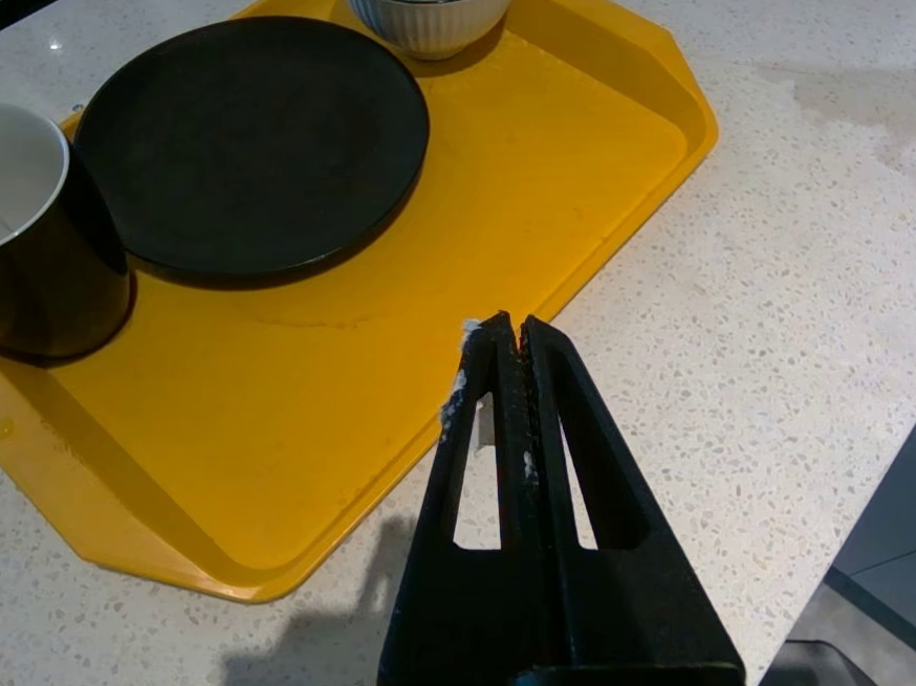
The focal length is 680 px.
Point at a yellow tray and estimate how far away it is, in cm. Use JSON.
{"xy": [286, 446], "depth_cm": 31.6}
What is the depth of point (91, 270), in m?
0.300
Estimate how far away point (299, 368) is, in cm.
33.5
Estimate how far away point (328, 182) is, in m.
0.380
